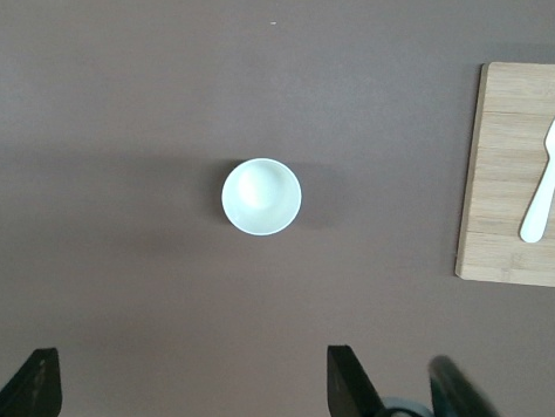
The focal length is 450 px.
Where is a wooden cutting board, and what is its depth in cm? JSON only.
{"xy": [522, 95], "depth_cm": 47.0}
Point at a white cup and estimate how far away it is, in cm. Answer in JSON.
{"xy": [262, 189], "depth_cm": 51.4}
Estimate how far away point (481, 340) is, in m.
0.522
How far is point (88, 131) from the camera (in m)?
0.527
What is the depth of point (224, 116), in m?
0.512
